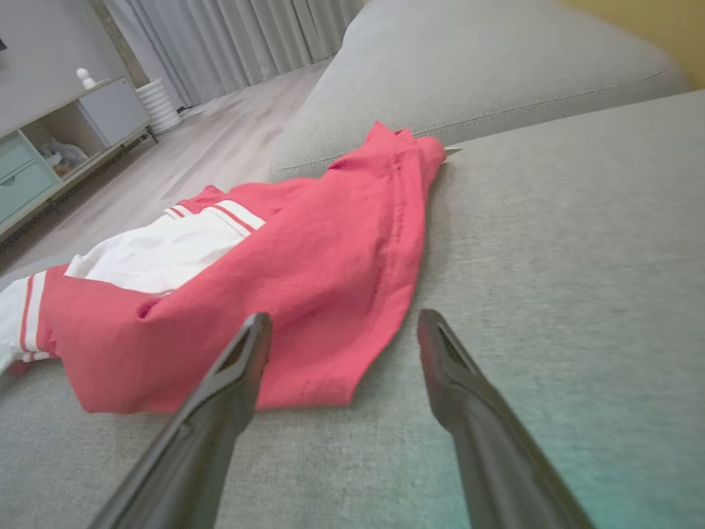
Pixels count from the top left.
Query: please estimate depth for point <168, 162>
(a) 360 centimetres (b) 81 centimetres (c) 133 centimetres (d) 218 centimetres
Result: d
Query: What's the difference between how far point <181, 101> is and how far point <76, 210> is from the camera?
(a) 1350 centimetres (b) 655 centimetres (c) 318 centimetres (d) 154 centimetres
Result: d
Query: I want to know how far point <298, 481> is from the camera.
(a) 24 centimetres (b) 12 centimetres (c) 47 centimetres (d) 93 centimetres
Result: b
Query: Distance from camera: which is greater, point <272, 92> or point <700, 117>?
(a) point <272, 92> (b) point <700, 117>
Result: a
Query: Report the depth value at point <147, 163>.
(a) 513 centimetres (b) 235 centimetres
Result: b
